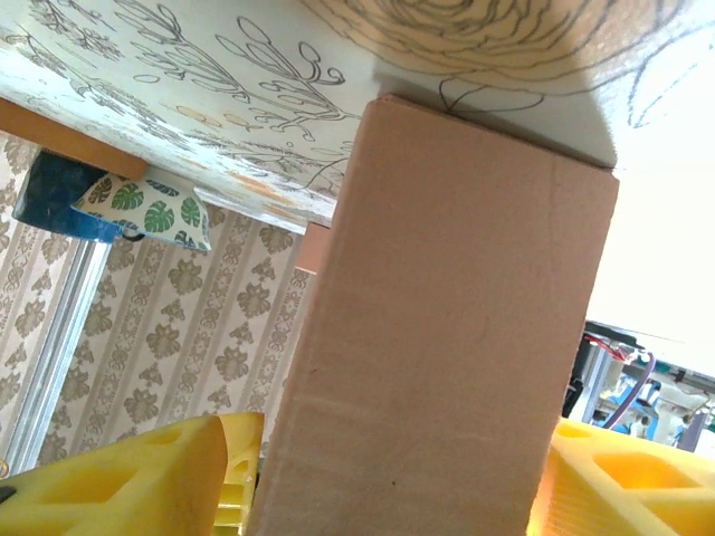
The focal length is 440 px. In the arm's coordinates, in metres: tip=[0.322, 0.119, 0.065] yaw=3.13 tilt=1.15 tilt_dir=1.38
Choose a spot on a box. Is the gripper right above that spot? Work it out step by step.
Box: at (436, 336)
Where the gripper would land: (461, 180)
Gap right in the picture ~ 0.001 m
Gap up in the picture ~ 0.027 m, ignoring height (the point only appears below the landing spot because of the viewpoint)
Picture right, in the arm's axes = (cos(yaw), sin(yaw)) = (cos(3.13), sin(3.13)) = (-1.000, 0.012)
Picture up, in the arm's axes = (-sin(yaw), cos(yaw)) = (-0.012, -1.000)
Move = gap right * picture right + gap up * picture up = 0.001 * (-1.000, 0.012) + 0.027 * (-0.012, -1.000) = (-0.001, -0.027) m
Target = tip + move = (0.322, 0.119) + (-0.001, -0.027) = (0.321, 0.092) m
Length of the move = sqrt((-0.001)**2 + (-0.027)**2) = 0.027 m
Lined up (within 0.02 m)? 0.027 >= 0.02, so no
